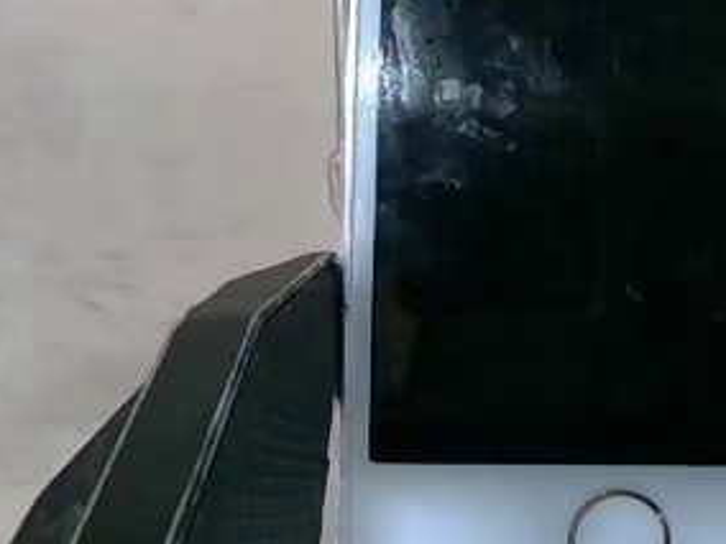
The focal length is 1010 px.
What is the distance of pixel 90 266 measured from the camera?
4.49 inches

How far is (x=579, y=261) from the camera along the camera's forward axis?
9.1cm

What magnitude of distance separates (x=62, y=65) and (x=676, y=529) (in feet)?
0.258

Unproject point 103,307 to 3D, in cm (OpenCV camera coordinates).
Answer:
(-2.8, 0.4, 11.5)

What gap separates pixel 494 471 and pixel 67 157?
0.056 meters

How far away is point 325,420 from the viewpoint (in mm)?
92

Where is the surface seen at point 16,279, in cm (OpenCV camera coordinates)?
(-3.7, 0.1, 11.5)

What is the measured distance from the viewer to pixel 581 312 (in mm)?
91

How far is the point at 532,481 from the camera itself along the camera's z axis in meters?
0.093

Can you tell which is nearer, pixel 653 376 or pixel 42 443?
pixel 653 376

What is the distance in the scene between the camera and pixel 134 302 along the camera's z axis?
0.114 metres

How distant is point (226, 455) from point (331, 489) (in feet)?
0.121

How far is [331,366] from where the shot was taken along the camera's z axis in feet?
0.308

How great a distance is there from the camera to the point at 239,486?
0.072 metres

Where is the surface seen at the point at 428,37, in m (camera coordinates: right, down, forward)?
(0.006, -0.022, 0.092)

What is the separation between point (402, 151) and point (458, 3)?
0.048 feet

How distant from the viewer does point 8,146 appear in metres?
0.113

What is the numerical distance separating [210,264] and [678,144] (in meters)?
0.052

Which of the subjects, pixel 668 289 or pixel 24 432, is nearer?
pixel 668 289

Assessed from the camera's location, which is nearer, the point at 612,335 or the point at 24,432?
the point at 612,335

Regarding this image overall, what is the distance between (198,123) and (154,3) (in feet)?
0.044
